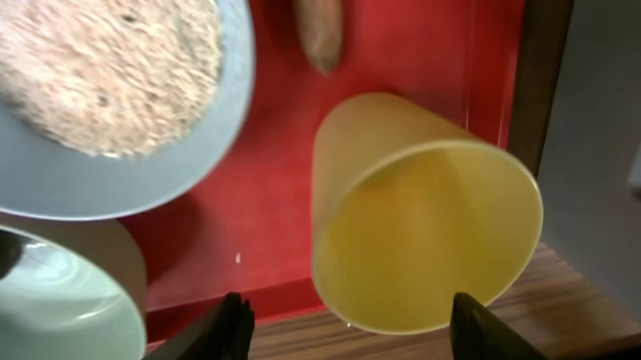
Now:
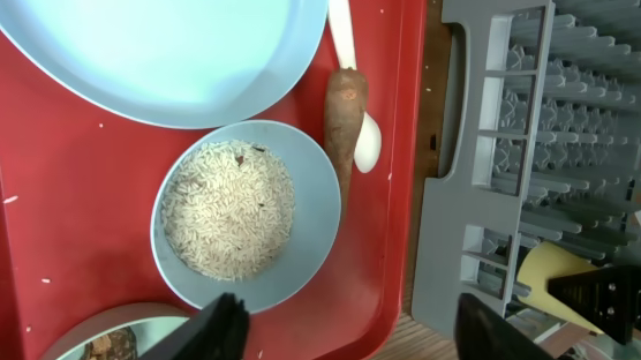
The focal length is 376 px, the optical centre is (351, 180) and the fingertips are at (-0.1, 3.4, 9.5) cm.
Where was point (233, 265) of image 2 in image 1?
[106, 133]
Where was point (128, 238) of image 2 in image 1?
out of view
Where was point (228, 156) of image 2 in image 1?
out of view
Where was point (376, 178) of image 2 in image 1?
out of view
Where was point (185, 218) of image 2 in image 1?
out of view
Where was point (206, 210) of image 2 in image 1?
[16, 31]
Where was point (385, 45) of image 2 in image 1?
out of view
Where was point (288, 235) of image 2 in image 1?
[215, 82]
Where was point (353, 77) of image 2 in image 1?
out of view
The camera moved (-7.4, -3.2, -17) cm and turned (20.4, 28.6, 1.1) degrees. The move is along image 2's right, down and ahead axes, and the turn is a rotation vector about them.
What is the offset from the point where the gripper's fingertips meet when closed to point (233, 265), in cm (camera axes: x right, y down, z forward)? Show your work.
Match in image 1: (106, 133)
Lens distortion: small
With the camera's turn undone = (106, 133) rotated by (-20.4, -28.6, -1.1) degrees = (-365, 301)
Parallax in x = -365 - 233 = -598 px
Pixels from centre = -365 - 351 = -716 px
Depth = (focal length * move right - pixels from centre * move ahead) / parallax = (376 * (-7.4) - (-716) * (-17)) / (-598) = (-2782.4 - 12172) / (-598) = -14954.4 / (-598) = 25.0 cm
Right of the camera = (x - centre x) * depth / focal length = (233 - 351) * 25.0 / 376 = -7.8 cm
Down from the camera = (y - centre y) * depth / focal length = (265 - 180) * 25.0 / 376 = 5.7 cm
Offset = (right, down, depth) - fingertips = (-7.8, 5.7, 25.0) - (-0.1, 3.4, 9.5) = (-7.7, 2.3, 15.5) cm
Between the fingers? no
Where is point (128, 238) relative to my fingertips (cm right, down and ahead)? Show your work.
Match in image 1: out of view, so can't triangulate
Estimated depth: about 22.4 cm
Right of the camera = (x - centre x) * depth / focal length = (128 - 351) * 22.4 / 376 = -13.3 cm
Down from the camera = (y - centre y) * depth / focal length = (238 - 180) * 22.4 / 376 = 3.5 cm
Offset = (right, down, depth) - fingertips = (-13.3, 3.5, 22.4) - (-0.1, 3.4, 9.5) = (-13.2, 0.1, 12.9) cm
Between the fingers? no
